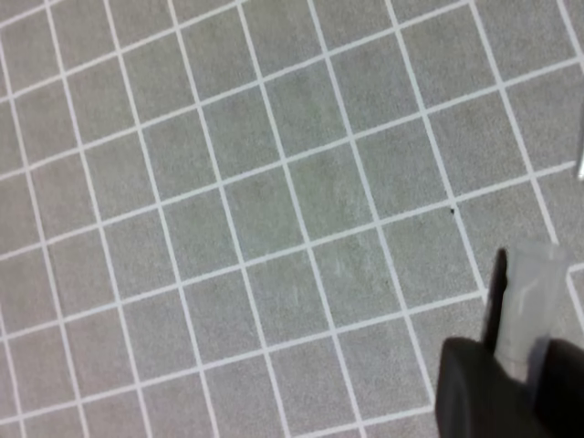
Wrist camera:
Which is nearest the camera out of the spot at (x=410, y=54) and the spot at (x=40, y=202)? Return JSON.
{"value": "spot at (x=410, y=54)"}
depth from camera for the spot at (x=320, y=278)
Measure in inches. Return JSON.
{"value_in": 11.5}
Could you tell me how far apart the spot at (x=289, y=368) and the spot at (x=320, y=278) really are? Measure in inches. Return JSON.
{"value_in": 2.0}
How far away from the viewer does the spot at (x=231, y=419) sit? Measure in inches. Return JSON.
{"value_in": 12.0}
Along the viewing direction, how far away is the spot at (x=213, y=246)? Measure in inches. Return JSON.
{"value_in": 12.2}
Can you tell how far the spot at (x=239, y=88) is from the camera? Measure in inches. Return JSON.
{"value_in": 12.1}
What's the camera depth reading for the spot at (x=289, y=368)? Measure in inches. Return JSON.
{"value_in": 11.7}
